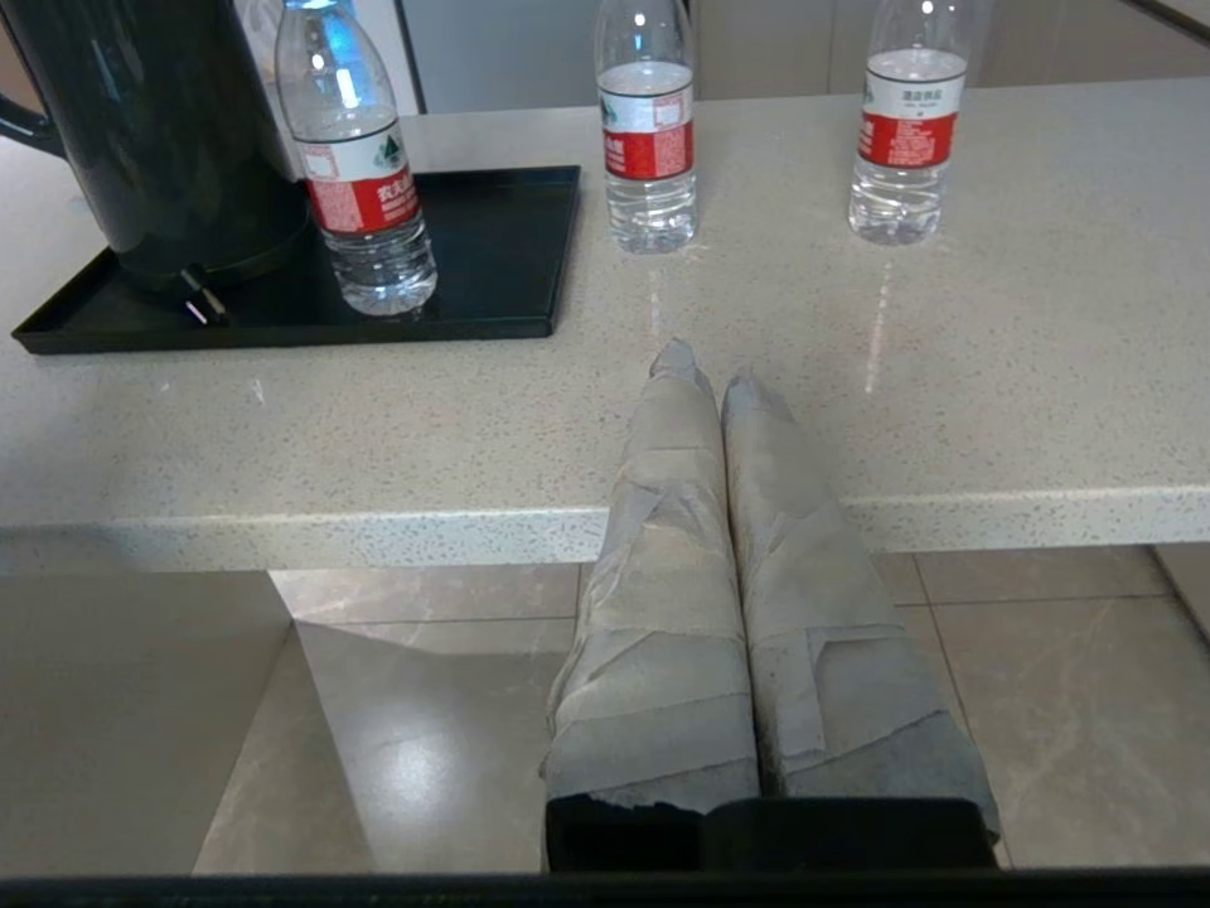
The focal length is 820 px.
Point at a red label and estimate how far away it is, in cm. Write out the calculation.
Position in the image: (904, 143)
Edges: (860, 140), (952, 140)
Span in the image = 952 - 860 = 92 px
Physical span ≈ 6.0 cm
Distance = focal length · physical span / span in the image = 820 · 6.0 / 92 = 53.5 cm
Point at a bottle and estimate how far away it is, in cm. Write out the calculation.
Position in the image: (338, 105)
Edges: (303, 167), (402, 142)
Span in the image = √((402 - 303)² + (167 - 142)²) = 102 px
Physical span ≈ 5.9 cm
Distance = focal length · physical span / span in the image = 820 · 5.9 / 102 = 47.4 cm
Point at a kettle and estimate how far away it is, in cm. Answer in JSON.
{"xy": [154, 121], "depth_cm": 50.9}
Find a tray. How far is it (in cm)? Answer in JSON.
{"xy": [501, 212], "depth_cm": 65.2}
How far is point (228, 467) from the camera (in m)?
0.439
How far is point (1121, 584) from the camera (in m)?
1.373
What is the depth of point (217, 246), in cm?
56.3
